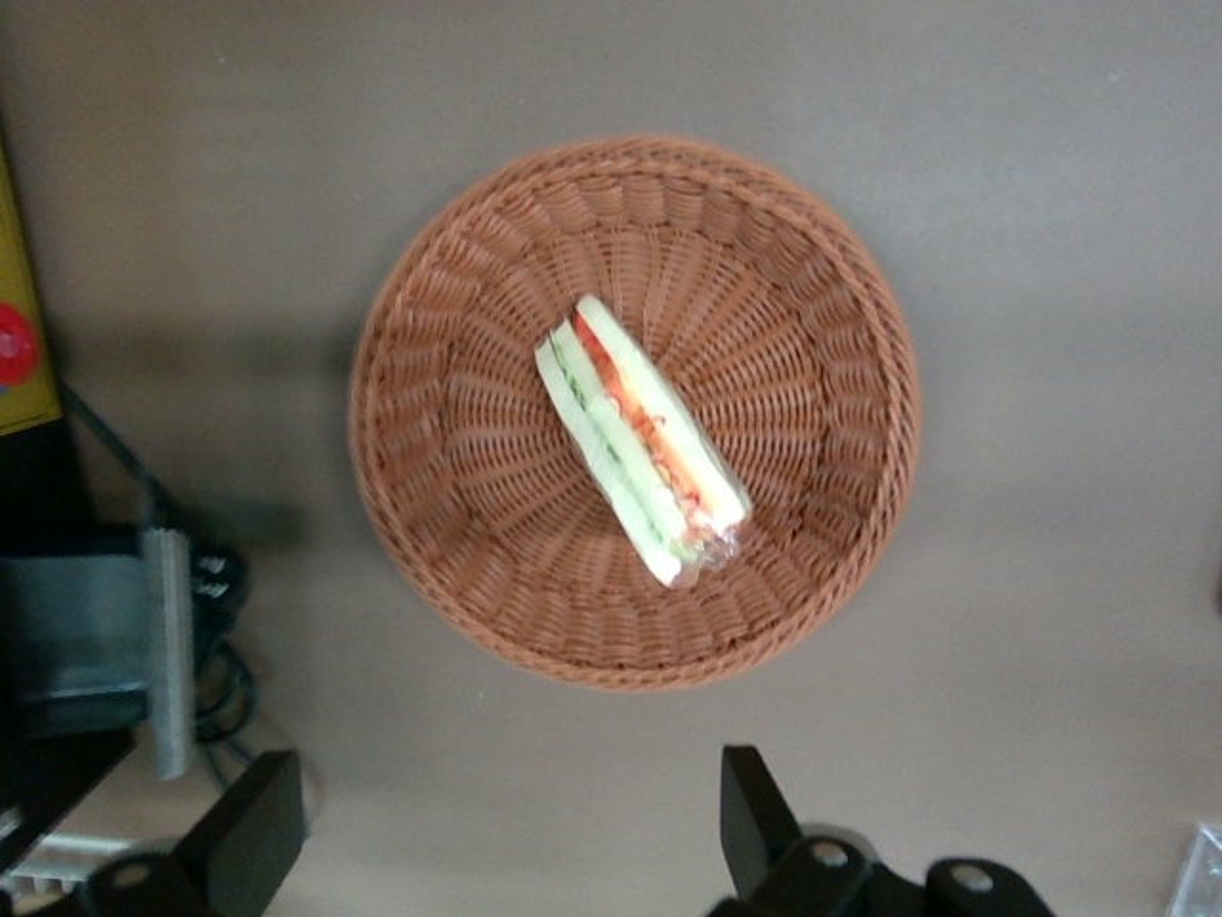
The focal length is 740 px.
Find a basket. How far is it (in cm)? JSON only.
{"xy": [438, 516], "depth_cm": 42.6}
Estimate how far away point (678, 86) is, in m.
0.38
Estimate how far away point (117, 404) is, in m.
0.44
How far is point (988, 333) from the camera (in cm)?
41.6
